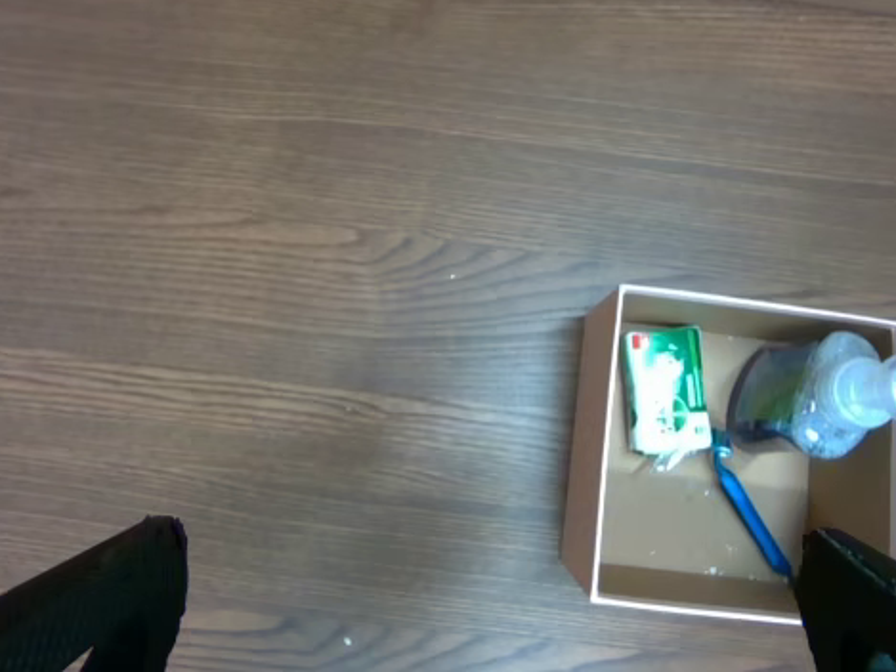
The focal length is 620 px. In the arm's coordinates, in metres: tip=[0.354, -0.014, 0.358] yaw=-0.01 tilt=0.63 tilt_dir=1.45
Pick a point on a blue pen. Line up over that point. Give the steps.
Blue pen: pixel (749, 516)
Where the gripper would land: (453, 462)
Error right in the image ≈ 0.216 m
Error up in the image ≈ -0.037 m
Image right, in the arm's axes = (cos(yaw), sin(yaw)) = (cos(-0.01), sin(-0.01)) = (1.000, -0.010)
Image up, in the arm's axes = (-sin(yaw), cos(yaw)) = (0.010, 1.000)
Move = error right × image right + error up × image up = 0.216 × (1.000, -0.010) + (-0.037) × (0.010, 1.000) = (0.216, -0.039) m
New position = tip + move = (0.354, -0.014) + (0.216, -0.039) = (0.570, -0.053) m
Length of the move = √(0.216² + (-0.039)²) = 0.219 m
Lined up before the move (within 0.02 m)? 0.219 ≥ 0.02, so no
